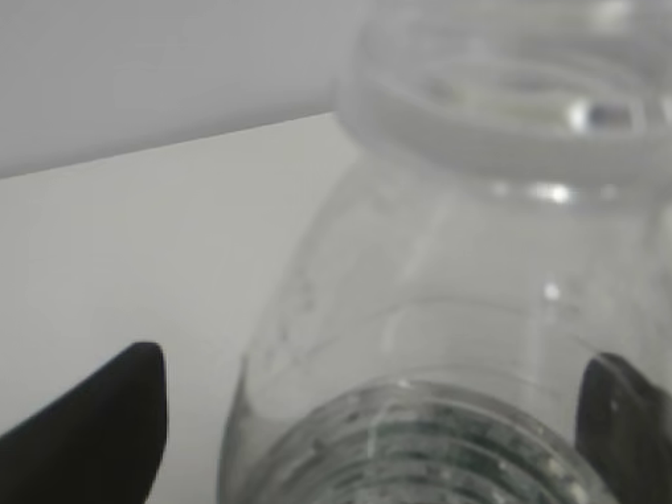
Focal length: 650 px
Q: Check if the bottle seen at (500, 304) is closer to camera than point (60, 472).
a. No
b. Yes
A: a
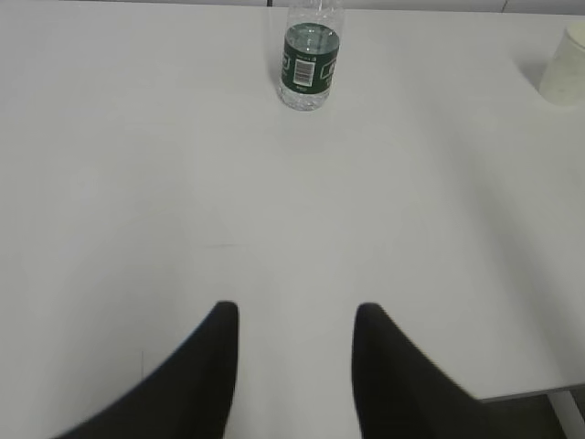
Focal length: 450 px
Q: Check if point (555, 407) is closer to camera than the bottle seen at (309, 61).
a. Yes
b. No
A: a
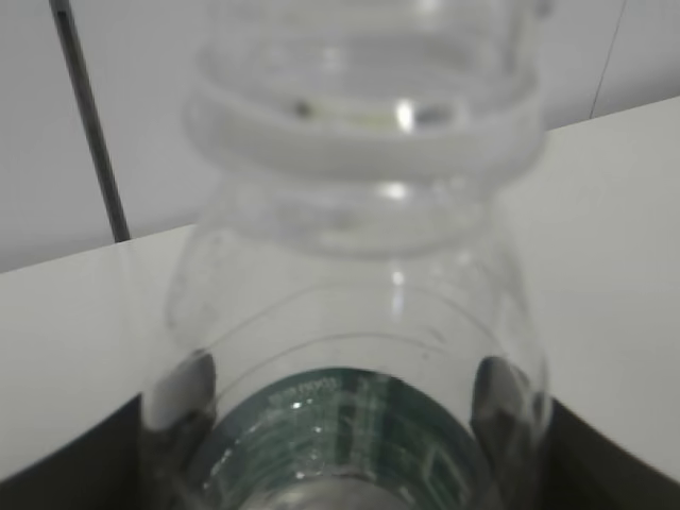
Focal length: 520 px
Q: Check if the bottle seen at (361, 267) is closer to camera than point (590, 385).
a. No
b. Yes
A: a
